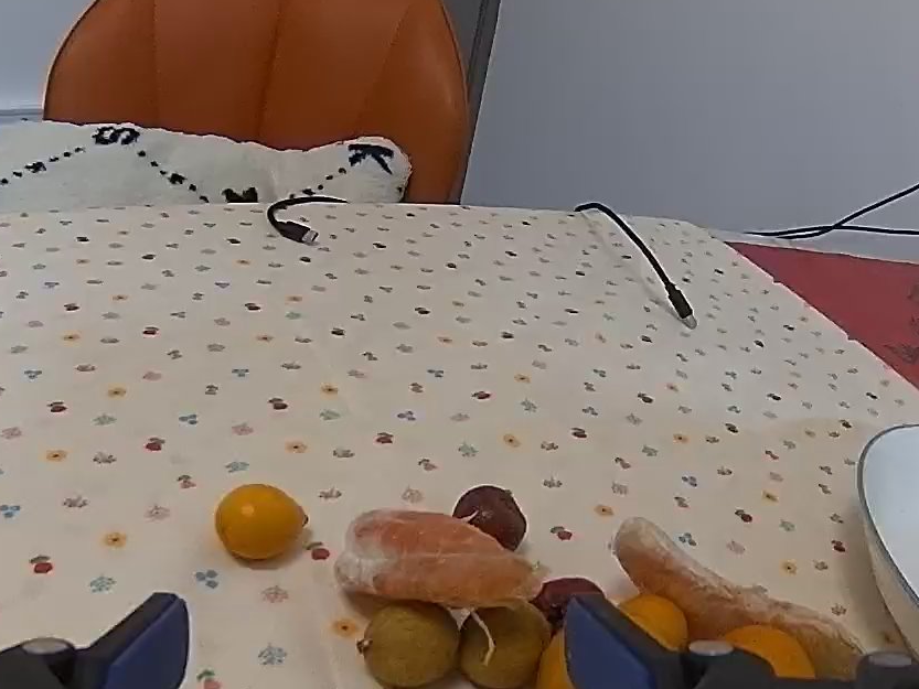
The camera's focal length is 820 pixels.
The orange chair at pixel [258, 63] stays where it is. Does the small yellow-orange fruit at pixel [258, 520] need to move up or down in the image to get there? Format: JSON
=> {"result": "up"}
Benchmarked against the small yellow-orange fruit at pixel [258, 520], is the orange chair at pixel [258, 63] farther or closer from the viewer's standpoint? Format: JSON
=> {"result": "farther"}
Is the small yellow-orange fruit at pixel [258, 520] over 6 cm wide? Format: JSON
=> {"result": false}
Does the small yellow-orange fruit at pixel [258, 520] need to be pushed right or left to be horizontally centred in the photo? Format: JSON
=> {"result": "right"}
